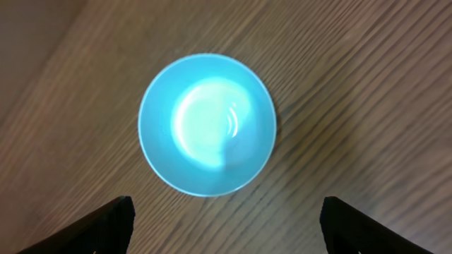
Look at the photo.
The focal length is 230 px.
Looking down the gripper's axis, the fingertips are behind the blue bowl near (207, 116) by 0.15 m.
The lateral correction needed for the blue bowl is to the left.
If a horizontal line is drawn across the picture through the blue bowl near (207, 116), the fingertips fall below it.
